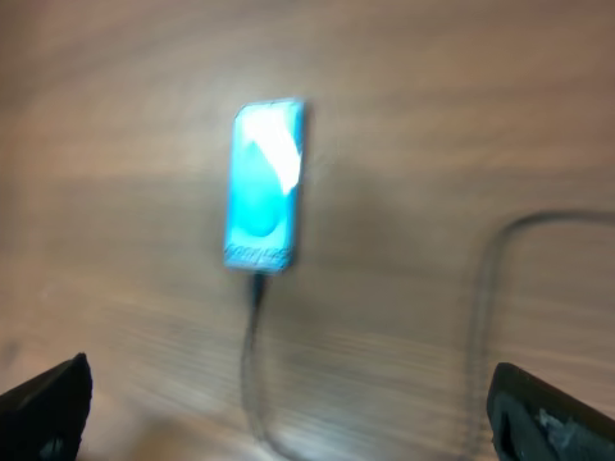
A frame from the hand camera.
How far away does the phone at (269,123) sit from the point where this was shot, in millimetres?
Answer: 372 millimetres.
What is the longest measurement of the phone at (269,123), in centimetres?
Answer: 15.3 centimetres.
